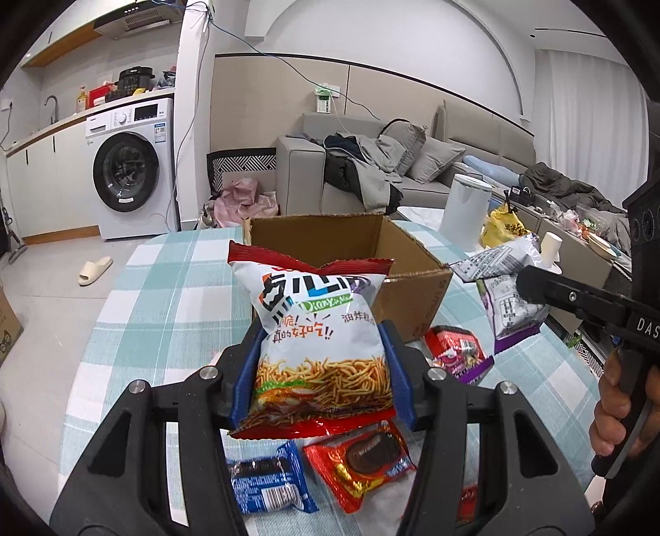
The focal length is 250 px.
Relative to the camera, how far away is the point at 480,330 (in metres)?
0.391

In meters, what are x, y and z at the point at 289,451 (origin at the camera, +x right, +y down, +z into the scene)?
(-0.033, 0.191, 0.196)

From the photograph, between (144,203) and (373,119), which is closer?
(144,203)

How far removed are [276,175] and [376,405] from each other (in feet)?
7.330

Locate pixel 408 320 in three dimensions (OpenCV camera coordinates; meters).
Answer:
(0.119, 0.086, 0.328)

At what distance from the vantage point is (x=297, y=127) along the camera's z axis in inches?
87.68

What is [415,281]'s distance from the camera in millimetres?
289

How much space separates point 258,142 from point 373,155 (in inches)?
44.41

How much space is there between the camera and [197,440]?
0.146 ft

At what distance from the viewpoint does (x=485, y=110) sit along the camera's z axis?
2.440 m

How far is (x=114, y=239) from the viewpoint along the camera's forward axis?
1635 mm

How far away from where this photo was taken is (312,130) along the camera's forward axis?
6.982 feet

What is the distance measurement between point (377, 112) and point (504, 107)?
225.8 cm

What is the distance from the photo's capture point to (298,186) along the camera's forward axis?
1619 mm

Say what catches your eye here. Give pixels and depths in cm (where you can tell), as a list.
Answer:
- table (173, 264): 49.0 cm
- red cookie packet (363, 466)
- white noodle-snack bag (318, 330): 9.2 cm
- red-and-purple wrapper (458, 355): 26.1 cm
- blue cookie packet (268, 483)
- open cardboard box (413, 289): 29.5 cm

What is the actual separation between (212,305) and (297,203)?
136.9cm

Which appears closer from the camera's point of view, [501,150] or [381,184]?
[381,184]

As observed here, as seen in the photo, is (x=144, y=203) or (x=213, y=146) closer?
(x=144, y=203)
